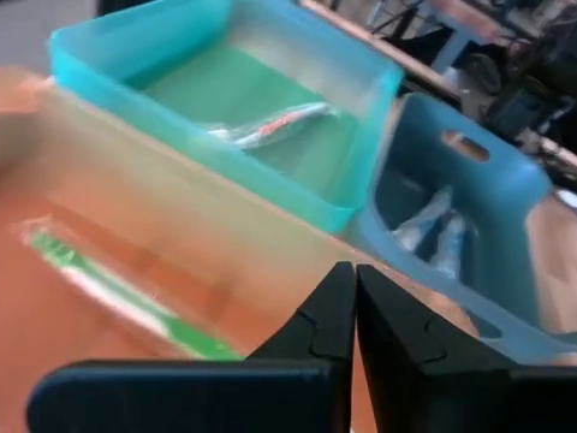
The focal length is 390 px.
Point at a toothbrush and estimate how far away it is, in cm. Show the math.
Position in the image: (84, 272)
Endpoints: (122, 315), (138, 289)
Apparent size = sqrt((138 - 122)**2 + (315 - 289)**2) = 31 px
Actual size ~ 1.3 cm
Depth = focal length * actual size / apparent size = 390 * 1.3 / 31 = 16.4 cm
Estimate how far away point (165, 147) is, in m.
0.182
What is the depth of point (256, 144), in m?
0.305
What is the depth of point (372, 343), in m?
0.084
